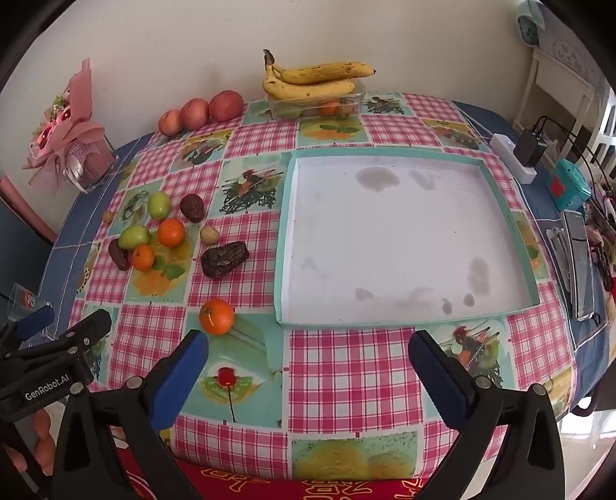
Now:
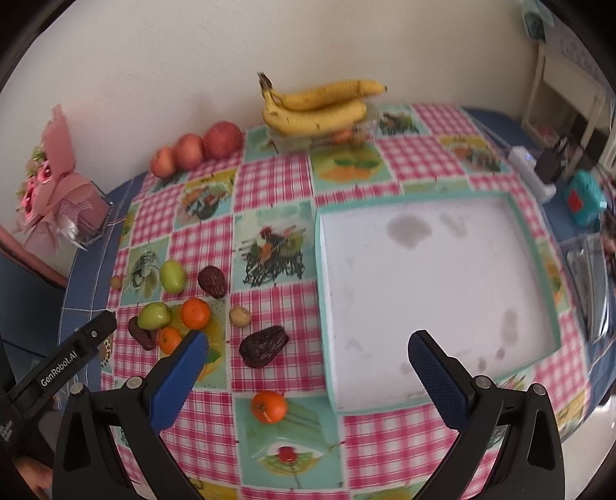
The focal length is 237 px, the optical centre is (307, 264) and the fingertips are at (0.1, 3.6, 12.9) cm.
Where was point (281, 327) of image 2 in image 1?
[243, 243]
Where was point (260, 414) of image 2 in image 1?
[205, 319]
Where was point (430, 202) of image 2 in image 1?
[401, 158]
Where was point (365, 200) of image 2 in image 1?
[339, 149]
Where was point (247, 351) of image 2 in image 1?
[207, 257]
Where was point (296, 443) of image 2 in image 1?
[237, 364]
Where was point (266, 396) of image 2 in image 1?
[214, 302]
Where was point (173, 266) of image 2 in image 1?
[161, 194]
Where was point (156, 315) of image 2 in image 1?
[137, 235]
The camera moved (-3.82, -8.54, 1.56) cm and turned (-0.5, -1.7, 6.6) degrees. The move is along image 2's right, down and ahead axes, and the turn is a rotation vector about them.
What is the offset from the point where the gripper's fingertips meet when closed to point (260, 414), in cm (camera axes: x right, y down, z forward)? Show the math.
In image 1: (205, 319)
Lens distortion: too large to triangulate
Estimated depth ~ 19.3 cm
Right of the camera ~ -4.5 cm
Down from the camera ~ 14.6 cm
Offset = (right, down, depth) - fingertips = (-4.5, 14.6, 19.3) - (0.1, 3.6, 12.9) = (-4.6, 11.0, 6.4) cm
Between the fingers? no
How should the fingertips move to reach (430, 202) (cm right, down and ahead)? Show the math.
In image 1: (401, 158)
Lens distortion: too large to triangulate
Estimated depth ~ 26.9 cm
Right of the camera ~ 15.9 cm
Down from the camera ~ -8.0 cm
Offset = (right, down, depth) - fingertips = (15.9, -8.0, 26.9) - (0.1, 3.6, 12.9) = (15.8, -11.6, 14.0) cm
Between the fingers? no
